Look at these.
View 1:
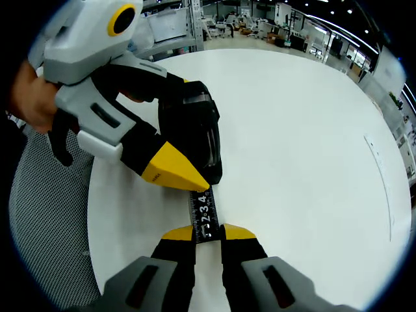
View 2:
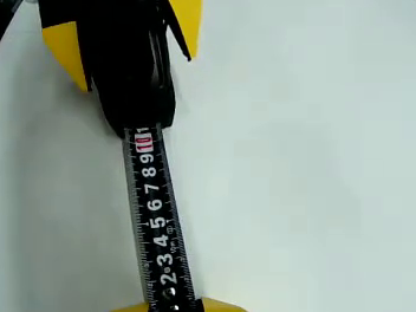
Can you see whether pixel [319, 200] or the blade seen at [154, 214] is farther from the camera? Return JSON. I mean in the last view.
{"value": "pixel [319, 200]"}
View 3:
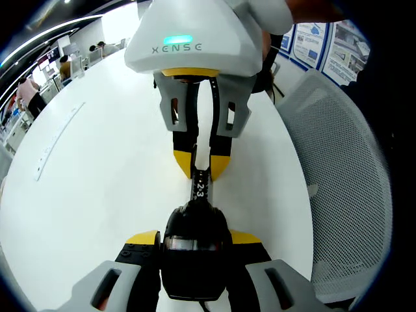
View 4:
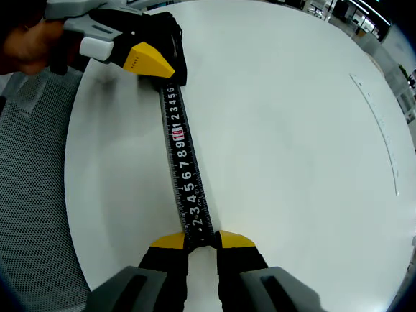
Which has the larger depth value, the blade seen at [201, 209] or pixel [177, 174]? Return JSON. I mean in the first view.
{"value": "blade seen at [201, 209]"}
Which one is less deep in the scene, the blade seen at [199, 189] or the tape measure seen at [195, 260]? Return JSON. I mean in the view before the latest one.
{"value": "tape measure"}
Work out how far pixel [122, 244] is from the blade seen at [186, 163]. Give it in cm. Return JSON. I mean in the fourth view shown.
{"value_cm": 10.9}
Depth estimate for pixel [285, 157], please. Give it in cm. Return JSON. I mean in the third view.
{"value_cm": 20.9}
